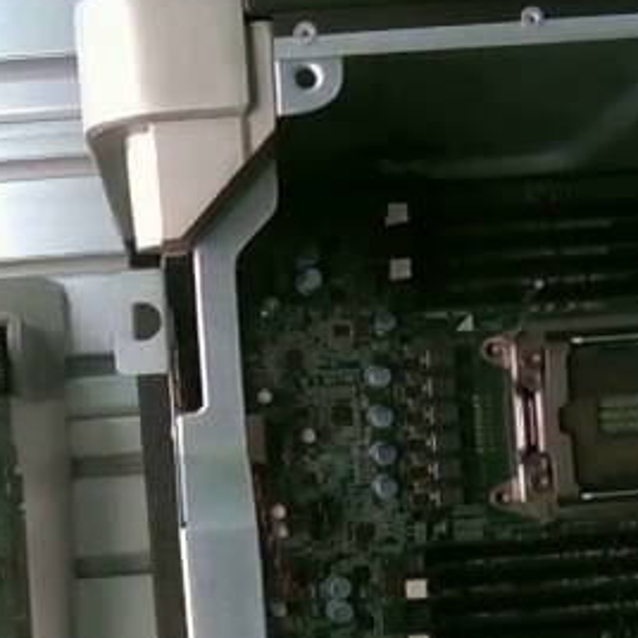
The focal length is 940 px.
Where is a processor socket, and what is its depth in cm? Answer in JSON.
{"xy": [622, 398], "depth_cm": 35.4}
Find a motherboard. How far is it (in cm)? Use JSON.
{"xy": [615, 446], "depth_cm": 35.4}
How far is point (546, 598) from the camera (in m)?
0.355
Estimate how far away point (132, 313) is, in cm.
22.0
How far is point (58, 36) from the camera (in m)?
0.373
